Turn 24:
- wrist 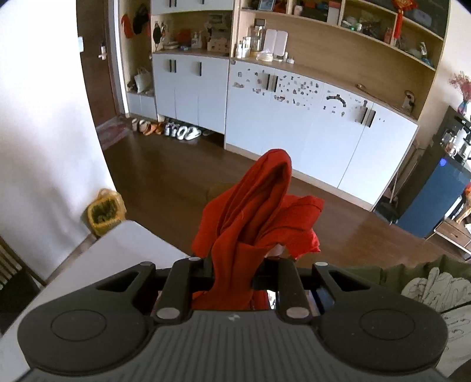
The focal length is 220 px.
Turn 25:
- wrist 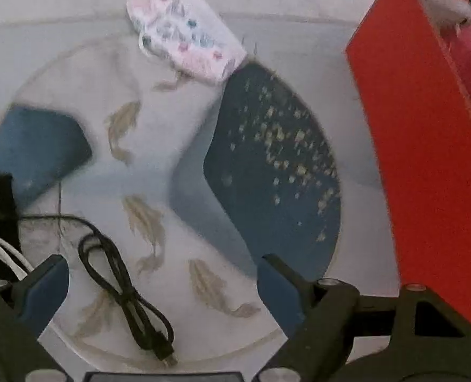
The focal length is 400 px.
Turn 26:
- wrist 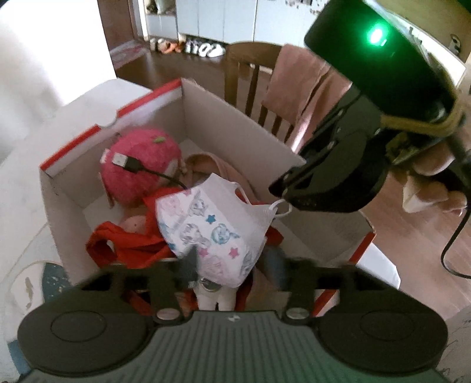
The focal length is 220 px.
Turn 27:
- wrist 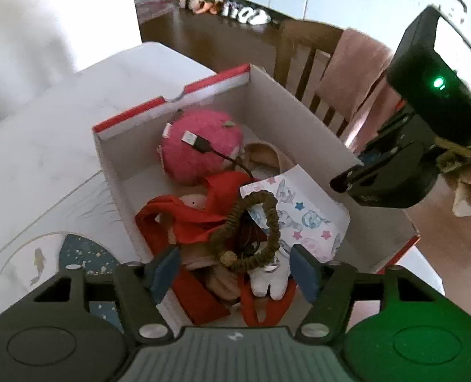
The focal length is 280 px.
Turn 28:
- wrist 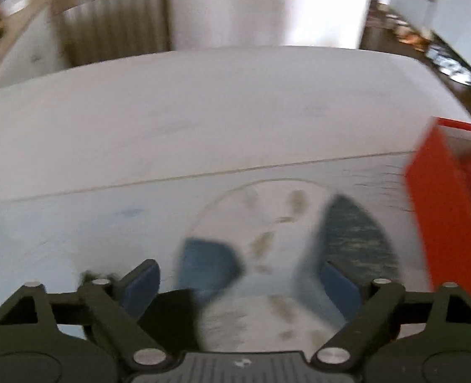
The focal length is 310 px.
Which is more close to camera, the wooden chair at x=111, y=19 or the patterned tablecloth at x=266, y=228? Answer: The patterned tablecloth.
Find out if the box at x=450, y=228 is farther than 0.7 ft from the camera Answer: Yes.
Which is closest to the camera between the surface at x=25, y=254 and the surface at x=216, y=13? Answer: The surface at x=25, y=254.
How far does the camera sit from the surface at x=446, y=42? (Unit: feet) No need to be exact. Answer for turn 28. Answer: Approximately 6 ft.
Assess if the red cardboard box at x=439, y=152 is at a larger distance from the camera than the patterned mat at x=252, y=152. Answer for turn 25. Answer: No.
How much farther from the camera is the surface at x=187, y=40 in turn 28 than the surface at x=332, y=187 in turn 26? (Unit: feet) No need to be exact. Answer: 3 ft.
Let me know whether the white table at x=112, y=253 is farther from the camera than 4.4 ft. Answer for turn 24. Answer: No.
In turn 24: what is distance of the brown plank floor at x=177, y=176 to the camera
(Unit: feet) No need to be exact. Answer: Approximately 6 ft.
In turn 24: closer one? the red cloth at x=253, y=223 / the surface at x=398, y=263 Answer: The red cloth at x=253, y=223.
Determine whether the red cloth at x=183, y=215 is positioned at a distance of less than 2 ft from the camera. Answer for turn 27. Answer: Yes.
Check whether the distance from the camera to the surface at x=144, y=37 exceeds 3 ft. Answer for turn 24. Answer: Yes.
